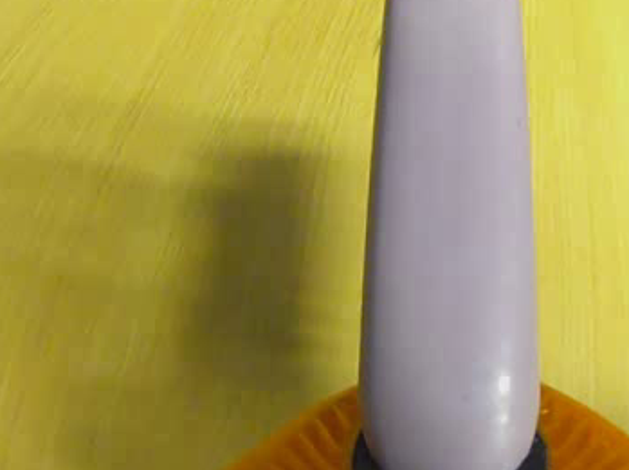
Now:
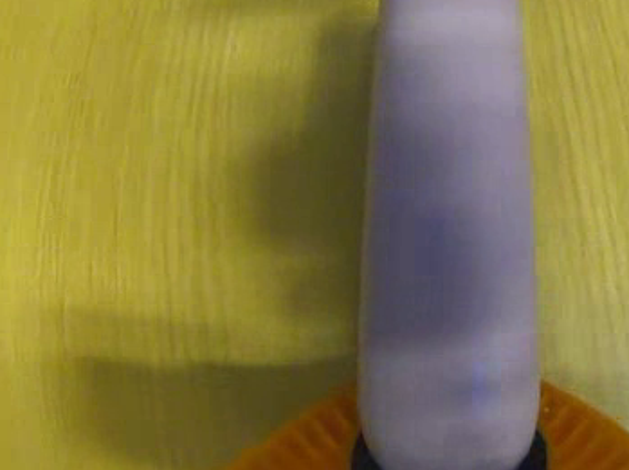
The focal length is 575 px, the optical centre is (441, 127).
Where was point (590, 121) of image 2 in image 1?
[532, 148]
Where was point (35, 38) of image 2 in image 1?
[212, 28]
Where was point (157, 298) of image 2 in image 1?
[269, 182]
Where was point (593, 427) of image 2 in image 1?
on the gripper
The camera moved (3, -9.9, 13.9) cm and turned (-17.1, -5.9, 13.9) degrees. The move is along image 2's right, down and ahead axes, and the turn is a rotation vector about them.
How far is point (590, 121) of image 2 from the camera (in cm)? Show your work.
In image 1: (532, 148)
Lens distortion: small
With the camera's turn undone = (532, 148) rotated by (17.1, 5.9, -13.9) degrees = (580, -59)
Disparity in y = -59 - 121 = -180 px
Pixels from centre = -59 - 127 = -186 px
Depth = (focal length × move down - pixels from centre × move ahead) / disparity = (575 × (-9.9) - (-186) × 13.9) / (-180) = (-5692.5 - (-2585.4)) / (-180) = -3107.1 / (-180) = 17.3 cm
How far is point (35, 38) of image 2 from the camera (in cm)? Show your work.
In image 1: (212, 28)
Lens distortion: too large to triangulate
Depth by eye ≈ 19.6 cm
